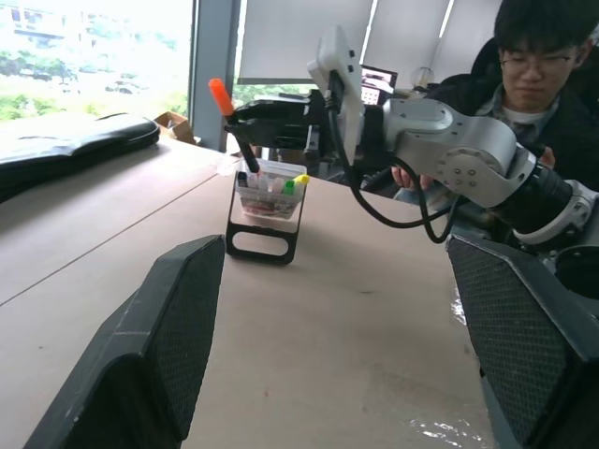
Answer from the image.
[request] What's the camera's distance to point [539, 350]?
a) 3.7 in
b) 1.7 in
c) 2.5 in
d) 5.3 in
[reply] c
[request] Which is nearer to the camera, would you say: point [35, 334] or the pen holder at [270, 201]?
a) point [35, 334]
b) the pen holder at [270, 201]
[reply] a
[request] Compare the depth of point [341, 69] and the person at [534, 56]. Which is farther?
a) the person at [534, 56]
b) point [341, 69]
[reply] a
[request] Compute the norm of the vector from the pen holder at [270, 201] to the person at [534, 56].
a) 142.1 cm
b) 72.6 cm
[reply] b
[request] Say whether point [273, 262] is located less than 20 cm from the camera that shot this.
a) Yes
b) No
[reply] b
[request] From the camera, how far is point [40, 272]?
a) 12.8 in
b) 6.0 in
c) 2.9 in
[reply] a
